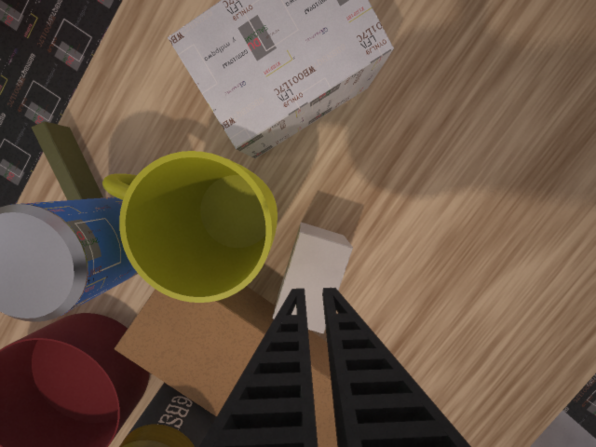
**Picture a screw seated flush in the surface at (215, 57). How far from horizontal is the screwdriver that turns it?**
90 degrees

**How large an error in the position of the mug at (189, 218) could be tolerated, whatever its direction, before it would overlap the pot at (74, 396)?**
11.8 cm

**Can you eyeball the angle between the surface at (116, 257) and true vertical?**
0 degrees

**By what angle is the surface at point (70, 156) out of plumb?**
0 degrees

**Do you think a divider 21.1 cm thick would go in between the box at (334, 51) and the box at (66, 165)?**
Nope

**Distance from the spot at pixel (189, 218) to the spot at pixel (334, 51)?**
16.7 cm

